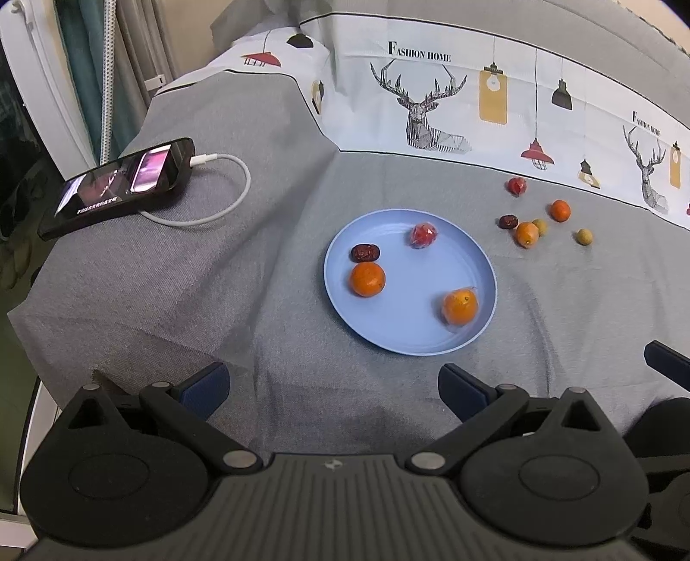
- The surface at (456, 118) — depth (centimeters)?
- The depth is 53.0 cm.
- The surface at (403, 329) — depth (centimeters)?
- The depth is 33.2 cm.
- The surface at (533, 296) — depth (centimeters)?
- The depth is 35.6 cm.
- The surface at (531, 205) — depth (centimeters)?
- The depth is 45.7 cm.
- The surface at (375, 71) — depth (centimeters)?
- The depth is 51.2 cm.
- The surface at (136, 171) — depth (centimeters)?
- The depth is 21.8 cm.
